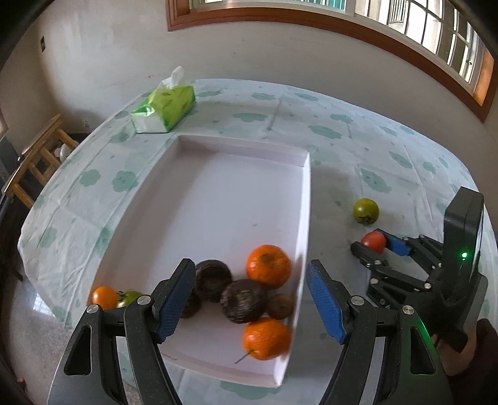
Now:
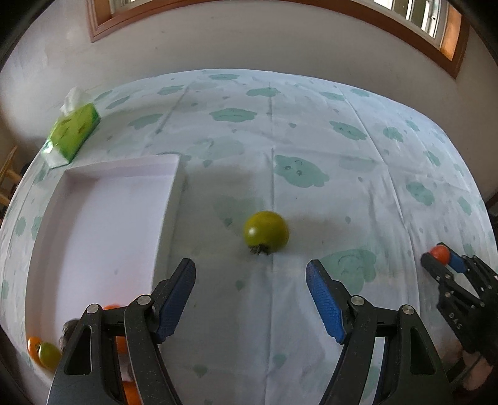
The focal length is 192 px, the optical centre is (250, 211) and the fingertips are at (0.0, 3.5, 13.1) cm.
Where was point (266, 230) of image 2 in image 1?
[369, 208]
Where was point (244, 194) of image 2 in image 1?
[346, 188]
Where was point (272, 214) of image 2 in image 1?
[371, 200]
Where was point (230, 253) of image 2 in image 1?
[342, 222]
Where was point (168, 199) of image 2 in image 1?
[310, 179]
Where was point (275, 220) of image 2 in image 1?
[374, 203]
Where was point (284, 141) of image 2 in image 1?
[364, 159]
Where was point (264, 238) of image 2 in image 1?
[369, 213]
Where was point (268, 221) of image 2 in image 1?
[371, 203]
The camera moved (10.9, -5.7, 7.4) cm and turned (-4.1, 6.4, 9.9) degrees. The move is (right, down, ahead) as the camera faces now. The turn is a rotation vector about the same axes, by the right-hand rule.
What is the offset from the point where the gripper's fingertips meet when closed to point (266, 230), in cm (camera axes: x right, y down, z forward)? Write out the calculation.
Match in image 1: (369, 208)
Lens distortion: too large to triangulate
Depth: about 14.2 cm
Right of the camera = (x - centre x) * depth / focal length = (266 - 250) * 14.2 / 192 = 1.2 cm
Down from the camera = (y - centre y) * depth / focal length = (230 - 211) * 14.2 / 192 = 1.4 cm
Offset = (right, down, depth) - fingertips = (1.2, 1.4, 14.2) - (0.0, 3.5, 13.1) = (1.2, -2.1, 1.1) cm
Between the fingers? no
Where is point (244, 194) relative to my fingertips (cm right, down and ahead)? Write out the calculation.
Match in image 1: (346, 188)
Lens distortion: too large to triangulate
Depth: about 19.4 cm
Right of the camera = (x - centre x) * depth / focal length = (244 - 250) * 19.4 / 192 = -0.6 cm
Down from the camera = (y - centre y) * depth / focal length = (194 - 211) * 19.4 / 192 = -1.7 cm
Offset = (right, down, depth) - fingertips = (-0.6, -1.7, 19.4) - (0.0, 3.5, 13.1) = (-0.6, -5.2, 6.3) cm
Between the fingers? no
